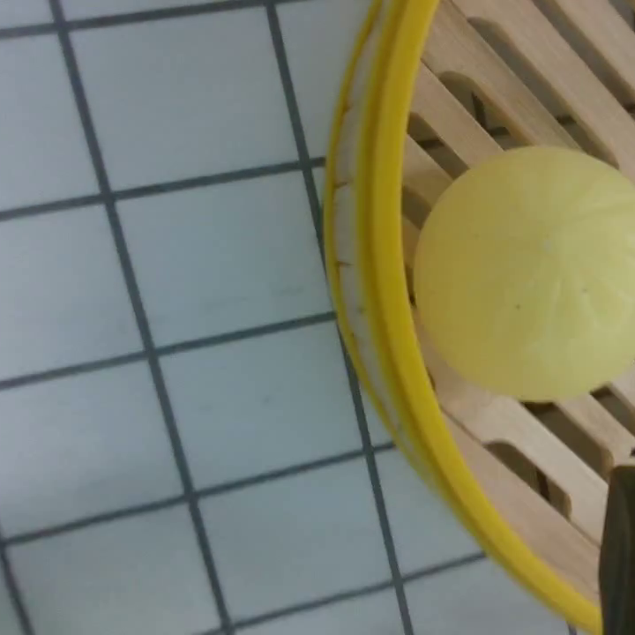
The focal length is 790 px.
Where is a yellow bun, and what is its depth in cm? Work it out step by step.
Position in the image: (540, 267)
Edges: (507, 393), (576, 151)
Size in pixels = √((576 - 507)² + (393 - 151)²) = 252 px
Real size ≈ 5.3 cm
Depth = focal length × real size / size in pixels = 790 × 5.3 / 252 = 16.6 cm
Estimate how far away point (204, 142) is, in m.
0.201
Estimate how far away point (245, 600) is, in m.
0.219
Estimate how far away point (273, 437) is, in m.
0.215
